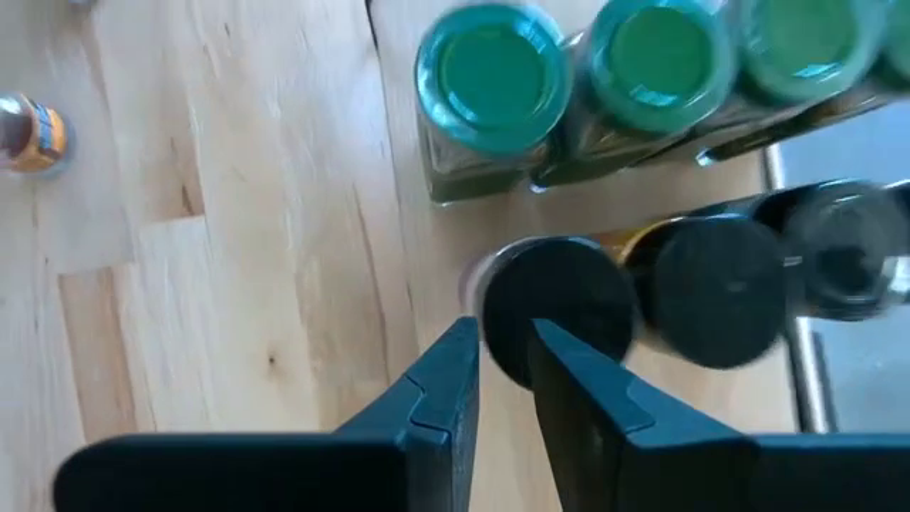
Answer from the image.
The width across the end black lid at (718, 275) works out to 4 centimetres.
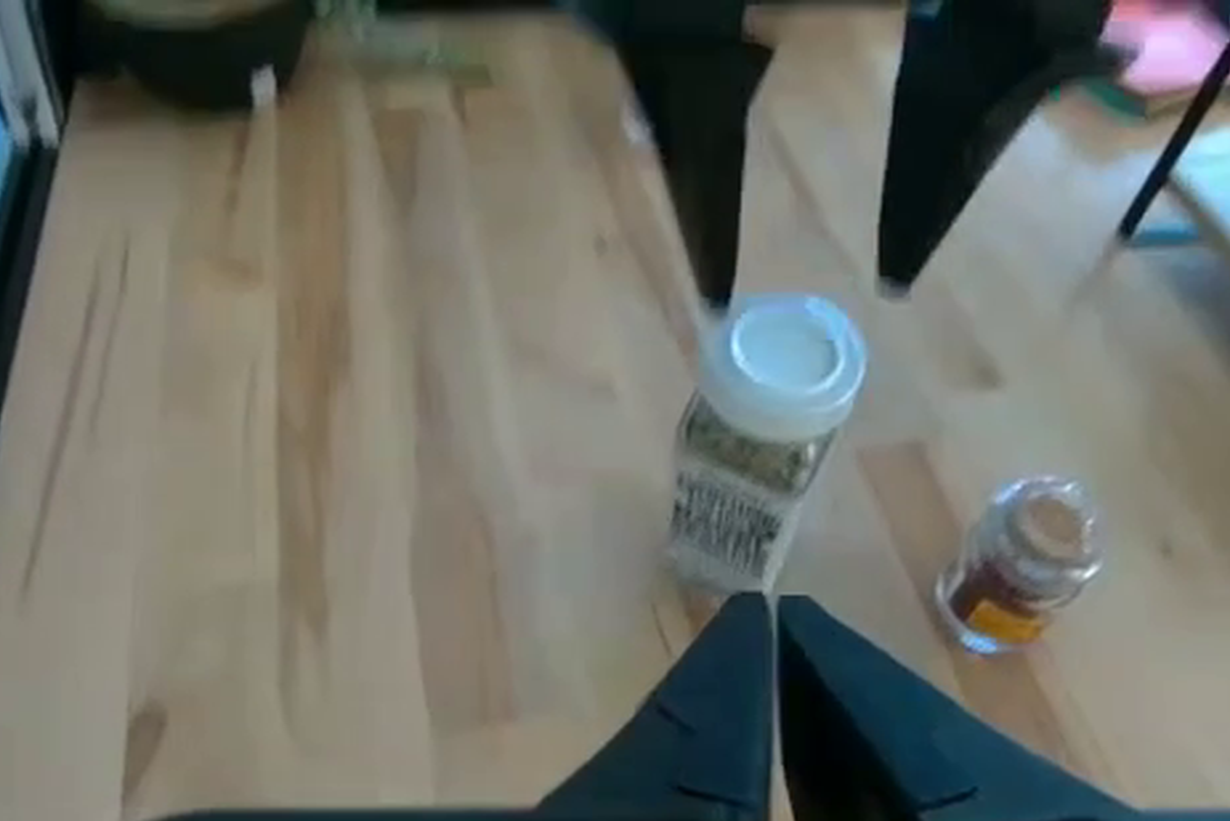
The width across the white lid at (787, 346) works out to 4 centimetres.
